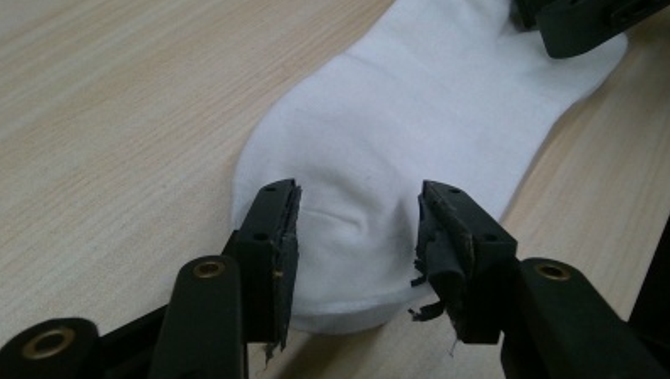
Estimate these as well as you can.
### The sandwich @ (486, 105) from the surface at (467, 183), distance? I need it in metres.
This image doesn't seem to have a sandwich in it.

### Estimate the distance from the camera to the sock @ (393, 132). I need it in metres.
~0.122 m

